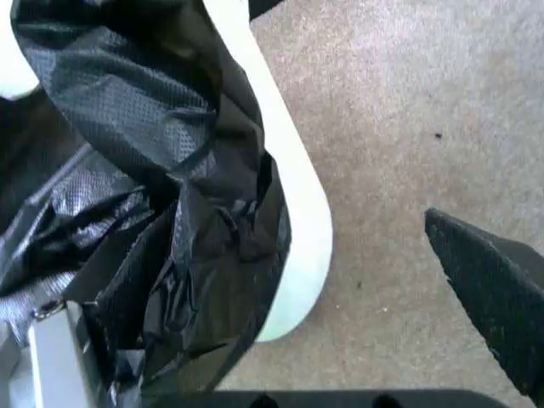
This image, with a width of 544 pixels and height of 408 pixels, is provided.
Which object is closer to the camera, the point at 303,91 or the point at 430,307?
the point at 430,307

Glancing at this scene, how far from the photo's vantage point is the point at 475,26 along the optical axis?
374mm

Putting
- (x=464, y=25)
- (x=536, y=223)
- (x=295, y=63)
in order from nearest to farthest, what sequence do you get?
(x=536, y=223) < (x=464, y=25) < (x=295, y=63)

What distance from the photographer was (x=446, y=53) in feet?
1.255

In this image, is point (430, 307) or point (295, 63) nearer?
point (430, 307)

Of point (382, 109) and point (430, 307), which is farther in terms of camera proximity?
point (382, 109)

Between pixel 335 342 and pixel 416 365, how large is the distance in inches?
3.59

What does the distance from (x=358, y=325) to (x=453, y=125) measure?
230 millimetres

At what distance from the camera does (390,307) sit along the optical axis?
1.085 ft

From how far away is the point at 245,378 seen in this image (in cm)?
38.5

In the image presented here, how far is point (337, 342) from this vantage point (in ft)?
1.134

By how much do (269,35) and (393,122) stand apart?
0.292 metres

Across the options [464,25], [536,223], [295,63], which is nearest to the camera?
[536,223]

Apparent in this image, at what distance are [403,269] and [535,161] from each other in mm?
168

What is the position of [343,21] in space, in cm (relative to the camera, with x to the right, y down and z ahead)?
(12.9, -24.1, 47.5)

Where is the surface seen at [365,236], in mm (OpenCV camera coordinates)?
(127, 30, 367)

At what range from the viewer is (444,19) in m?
0.396

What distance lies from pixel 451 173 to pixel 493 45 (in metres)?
0.146

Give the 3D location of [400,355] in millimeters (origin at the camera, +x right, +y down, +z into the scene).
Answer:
(150, 128, 313)

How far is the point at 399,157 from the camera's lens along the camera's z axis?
0.375m

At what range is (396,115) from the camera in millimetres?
392

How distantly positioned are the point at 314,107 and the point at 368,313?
256 millimetres

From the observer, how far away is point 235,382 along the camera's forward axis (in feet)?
1.271
